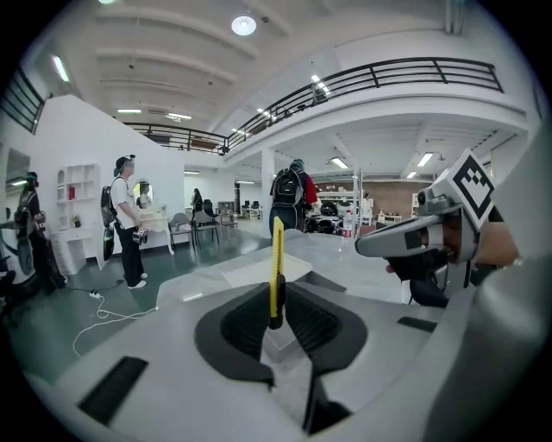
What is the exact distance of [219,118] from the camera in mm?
4732

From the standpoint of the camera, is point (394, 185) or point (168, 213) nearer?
point (168, 213)

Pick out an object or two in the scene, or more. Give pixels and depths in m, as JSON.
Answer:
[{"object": "knife", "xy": [277, 264], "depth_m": 0.115}]

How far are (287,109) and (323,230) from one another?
3.044 metres

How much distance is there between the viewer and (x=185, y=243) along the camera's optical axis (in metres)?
2.730

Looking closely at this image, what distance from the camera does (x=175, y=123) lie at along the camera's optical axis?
4344mm

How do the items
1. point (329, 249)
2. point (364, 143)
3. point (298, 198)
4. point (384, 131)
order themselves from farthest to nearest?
point (364, 143) → point (384, 131) → point (298, 198) → point (329, 249)

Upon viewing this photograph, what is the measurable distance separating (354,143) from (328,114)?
149.8 cm

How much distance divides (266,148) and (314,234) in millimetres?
2768

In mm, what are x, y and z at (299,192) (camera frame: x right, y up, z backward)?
(263, 315, -1432)

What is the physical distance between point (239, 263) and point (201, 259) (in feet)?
6.584

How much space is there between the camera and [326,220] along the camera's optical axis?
104.57 inches

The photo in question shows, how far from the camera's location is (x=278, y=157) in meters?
4.010

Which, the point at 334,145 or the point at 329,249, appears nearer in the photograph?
the point at 329,249

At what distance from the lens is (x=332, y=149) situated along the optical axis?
331.4 cm

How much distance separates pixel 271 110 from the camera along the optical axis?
2.995 meters

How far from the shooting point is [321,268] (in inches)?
20.95

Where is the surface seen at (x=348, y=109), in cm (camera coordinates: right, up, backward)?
(119.0, 183.6, -158.5)
